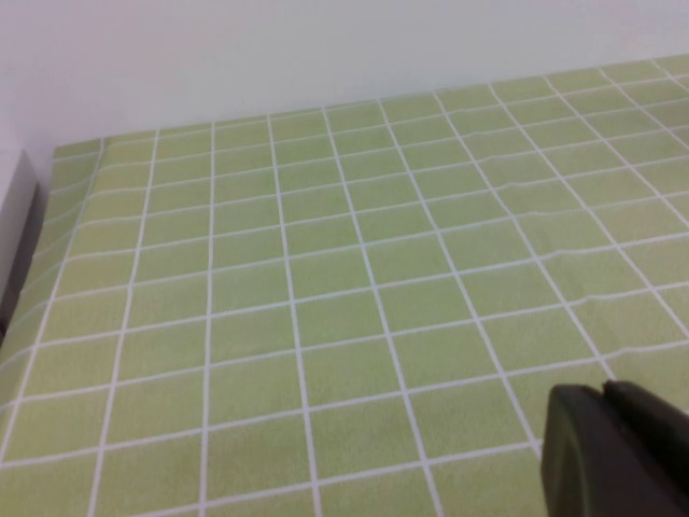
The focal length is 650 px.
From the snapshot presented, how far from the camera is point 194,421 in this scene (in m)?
0.34

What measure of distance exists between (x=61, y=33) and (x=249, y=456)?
43.6cm

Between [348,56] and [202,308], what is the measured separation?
31.9 cm

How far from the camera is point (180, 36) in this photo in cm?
59.0

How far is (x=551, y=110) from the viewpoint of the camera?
59.2 cm

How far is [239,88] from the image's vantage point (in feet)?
2.06

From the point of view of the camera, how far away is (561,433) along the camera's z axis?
0.350ft

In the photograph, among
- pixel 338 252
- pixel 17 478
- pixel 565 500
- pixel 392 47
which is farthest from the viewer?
pixel 392 47

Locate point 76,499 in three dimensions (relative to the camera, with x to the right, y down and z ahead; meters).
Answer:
(-0.129, 0.112, 0.315)

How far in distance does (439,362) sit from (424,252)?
0.336ft

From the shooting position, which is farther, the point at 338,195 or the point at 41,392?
the point at 338,195

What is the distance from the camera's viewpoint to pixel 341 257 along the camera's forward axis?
0.45 m

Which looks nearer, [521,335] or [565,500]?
[565,500]

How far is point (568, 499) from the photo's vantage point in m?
0.10

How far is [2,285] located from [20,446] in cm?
20.9

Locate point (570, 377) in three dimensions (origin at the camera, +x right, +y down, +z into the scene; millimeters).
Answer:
(116, 59, 343)

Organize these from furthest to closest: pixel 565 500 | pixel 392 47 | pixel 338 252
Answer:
1. pixel 392 47
2. pixel 338 252
3. pixel 565 500

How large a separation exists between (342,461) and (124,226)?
281 millimetres

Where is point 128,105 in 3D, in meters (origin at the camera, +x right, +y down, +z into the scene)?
(-0.206, -0.152, 0.623)

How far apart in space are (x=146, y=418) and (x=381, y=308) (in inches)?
5.82

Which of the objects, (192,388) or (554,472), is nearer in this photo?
(554,472)

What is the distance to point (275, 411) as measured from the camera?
0.34 meters

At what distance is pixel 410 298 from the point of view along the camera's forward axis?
405 mm
